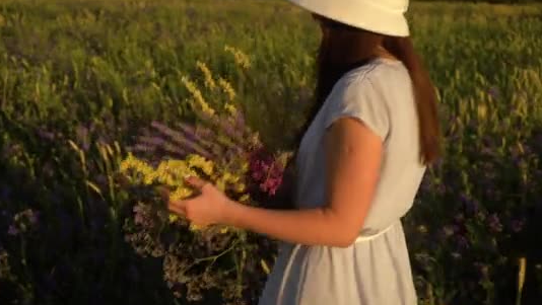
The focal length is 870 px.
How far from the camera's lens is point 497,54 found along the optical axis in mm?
6613

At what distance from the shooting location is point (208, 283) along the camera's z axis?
2050 millimetres

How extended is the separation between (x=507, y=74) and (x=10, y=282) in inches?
137

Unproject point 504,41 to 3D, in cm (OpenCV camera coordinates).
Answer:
(202, -96, 750)

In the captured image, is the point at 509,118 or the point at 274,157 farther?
the point at 509,118

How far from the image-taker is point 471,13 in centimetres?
1219

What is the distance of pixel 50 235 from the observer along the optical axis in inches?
134

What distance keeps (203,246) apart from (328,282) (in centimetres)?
96

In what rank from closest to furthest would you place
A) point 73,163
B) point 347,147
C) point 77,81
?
point 347,147, point 73,163, point 77,81

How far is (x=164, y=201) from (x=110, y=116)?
109 inches

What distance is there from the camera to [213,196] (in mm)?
1698

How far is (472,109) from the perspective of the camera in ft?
14.4

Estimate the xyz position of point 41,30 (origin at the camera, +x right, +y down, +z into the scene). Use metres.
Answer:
(-2.24, -1.19, 8.45)

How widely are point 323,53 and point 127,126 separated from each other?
2.66m

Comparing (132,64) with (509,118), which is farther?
(132,64)

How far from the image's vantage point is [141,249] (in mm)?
2094

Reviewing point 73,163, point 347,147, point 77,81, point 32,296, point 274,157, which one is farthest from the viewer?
point 77,81

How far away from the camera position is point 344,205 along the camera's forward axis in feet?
5.31

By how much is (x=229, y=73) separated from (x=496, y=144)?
187cm

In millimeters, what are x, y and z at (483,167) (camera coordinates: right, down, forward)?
(885, 63, 3616)

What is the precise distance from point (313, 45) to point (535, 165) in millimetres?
4113

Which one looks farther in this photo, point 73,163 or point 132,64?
point 132,64

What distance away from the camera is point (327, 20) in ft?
5.75
